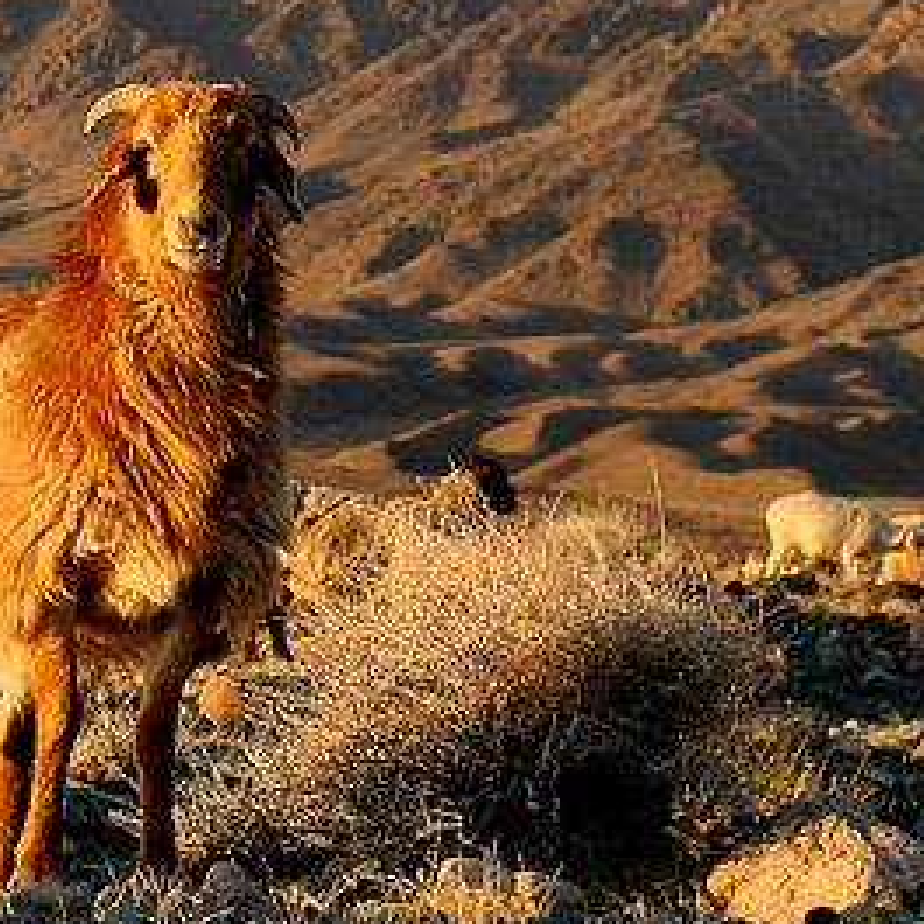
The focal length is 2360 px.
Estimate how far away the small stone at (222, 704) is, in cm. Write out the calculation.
Opposite edges: (222, 672), (222, 735)
True span ~ 29.4 cm
Span in the image = 735 - 672 = 63 px
Distance from the camera = focal length * true span / span in the image = 2360 * 29.4 / 63 = 1101.3 cm
